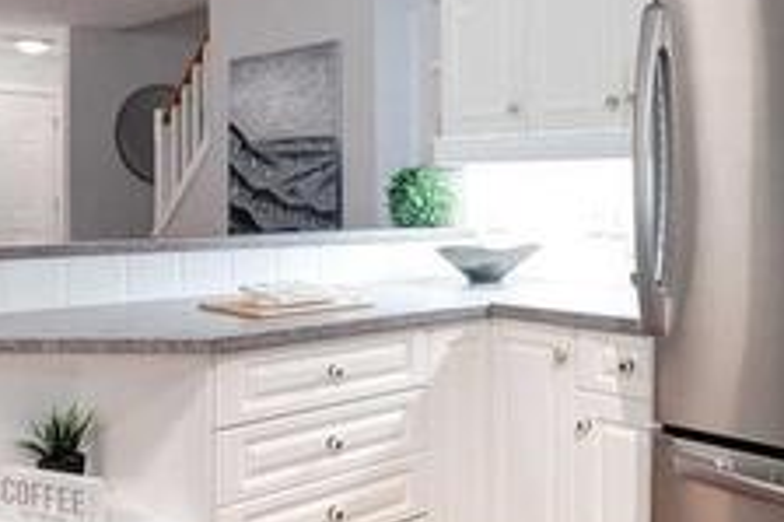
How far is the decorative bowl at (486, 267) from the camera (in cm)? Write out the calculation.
Edge pixels: (437, 251), (535, 251)
Physical size ≈ 30.2 cm
Size in pixels = 535 - 437 = 98 px
Focal length ≈ 930 px
Distance = focal length × physical size / size in pixels = 930 × 30.2 / 98 = 286.6 cm
